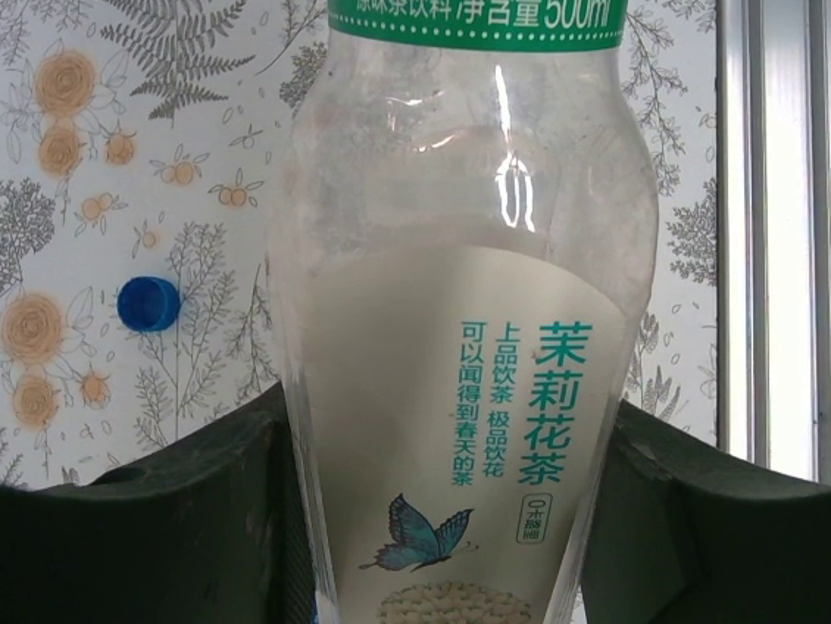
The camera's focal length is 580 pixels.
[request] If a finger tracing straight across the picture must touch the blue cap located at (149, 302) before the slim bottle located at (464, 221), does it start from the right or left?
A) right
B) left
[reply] B
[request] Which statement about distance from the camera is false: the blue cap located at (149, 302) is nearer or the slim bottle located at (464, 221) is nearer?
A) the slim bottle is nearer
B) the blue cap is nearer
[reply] B
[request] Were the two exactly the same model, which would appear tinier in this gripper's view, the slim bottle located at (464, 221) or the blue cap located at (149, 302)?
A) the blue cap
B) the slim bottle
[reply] A
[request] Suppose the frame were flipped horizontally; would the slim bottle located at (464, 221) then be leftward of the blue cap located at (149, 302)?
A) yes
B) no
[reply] A
